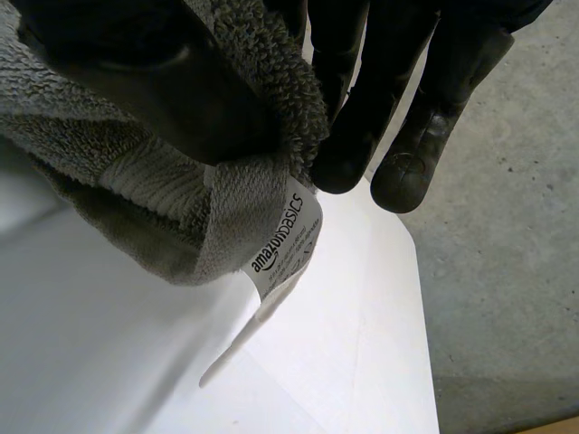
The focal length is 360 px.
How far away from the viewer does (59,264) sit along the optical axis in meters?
0.155

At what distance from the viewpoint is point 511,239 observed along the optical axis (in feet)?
2.225

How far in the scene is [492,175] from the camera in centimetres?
64.4

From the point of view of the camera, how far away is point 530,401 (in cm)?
80.7

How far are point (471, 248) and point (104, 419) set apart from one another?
72.0 cm

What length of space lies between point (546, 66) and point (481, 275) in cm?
39.4

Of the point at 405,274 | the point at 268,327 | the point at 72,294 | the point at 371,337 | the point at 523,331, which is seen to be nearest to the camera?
the point at 72,294

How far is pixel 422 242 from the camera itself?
72.8 centimetres

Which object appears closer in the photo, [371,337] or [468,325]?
[371,337]

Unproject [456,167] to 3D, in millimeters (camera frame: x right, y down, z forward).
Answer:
(314, -86, 655)

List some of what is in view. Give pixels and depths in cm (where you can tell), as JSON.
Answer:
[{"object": "white label", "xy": [287, 234]}, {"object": "table", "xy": [109, 344], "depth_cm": 15.0}]

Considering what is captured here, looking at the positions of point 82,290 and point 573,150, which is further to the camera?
point 573,150

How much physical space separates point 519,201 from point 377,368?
1.680 feet

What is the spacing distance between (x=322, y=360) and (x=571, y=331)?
0.733 metres

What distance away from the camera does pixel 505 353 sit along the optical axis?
0.776m

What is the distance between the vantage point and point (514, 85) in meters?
0.582

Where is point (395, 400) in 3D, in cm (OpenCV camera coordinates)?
(9.3, 16.0, 30.2)

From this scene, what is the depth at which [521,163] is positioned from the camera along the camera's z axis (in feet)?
2.046
